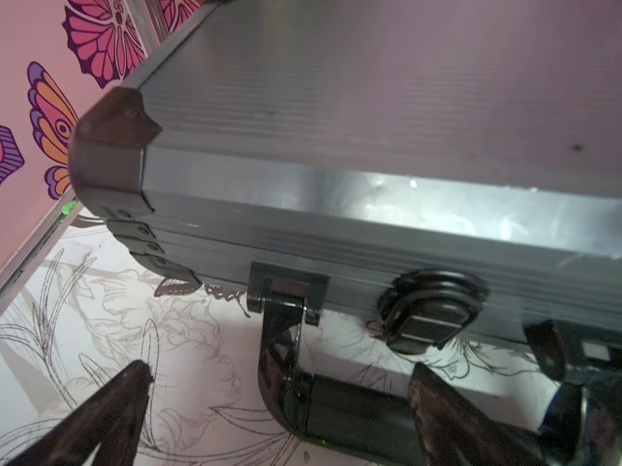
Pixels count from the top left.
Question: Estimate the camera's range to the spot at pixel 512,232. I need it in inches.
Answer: Maybe 3.3 inches.

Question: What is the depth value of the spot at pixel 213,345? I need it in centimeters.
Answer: It's 14.7 centimeters away.

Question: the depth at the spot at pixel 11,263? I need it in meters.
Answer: Somewhere near 0.193 meters.

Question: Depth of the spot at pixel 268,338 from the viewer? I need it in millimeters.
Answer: The depth is 120 millimeters.

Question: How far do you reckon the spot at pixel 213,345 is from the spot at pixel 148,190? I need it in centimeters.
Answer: About 9.4 centimeters.

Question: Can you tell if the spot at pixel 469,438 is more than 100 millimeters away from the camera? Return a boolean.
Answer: false

